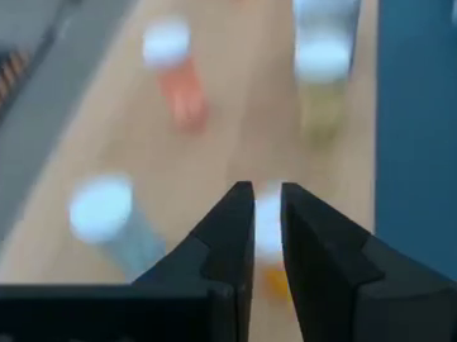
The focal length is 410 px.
Is the white cap at <101, 205> small enough across to fit a 4.3 centimeters opening? Reply YES or NO. -> YES
Between the orange bottle at <166, 43> and the white cap at <101, 205>, what's the distance? Round it. Use a full sentence. -> The distance of the orange bottle at <166, 43> from the white cap at <101, 205> is about 9 centimeters.
